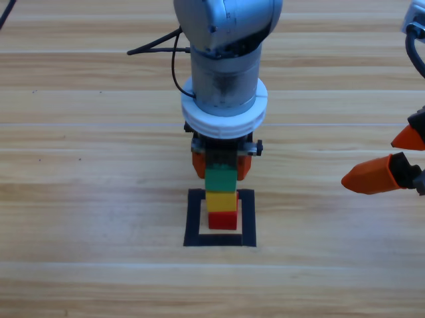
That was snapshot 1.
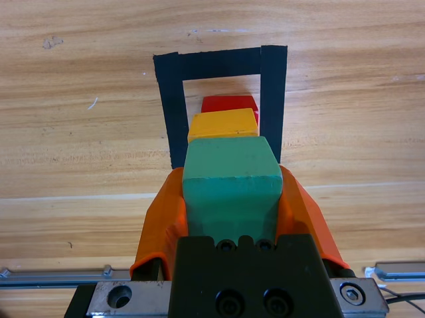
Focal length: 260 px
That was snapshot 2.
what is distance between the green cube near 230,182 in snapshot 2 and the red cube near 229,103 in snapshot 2 About 11.0 centimeters.
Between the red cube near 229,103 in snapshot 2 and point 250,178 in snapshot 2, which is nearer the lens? Point 250,178 in snapshot 2.
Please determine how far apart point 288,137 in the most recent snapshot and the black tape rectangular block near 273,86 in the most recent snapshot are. About 4.8 centimeters.
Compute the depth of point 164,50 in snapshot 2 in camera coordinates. About 19.9 centimeters.
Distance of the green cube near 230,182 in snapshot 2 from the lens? About 11.1 centimeters.
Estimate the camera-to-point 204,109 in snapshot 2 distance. About 20.1 centimeters.
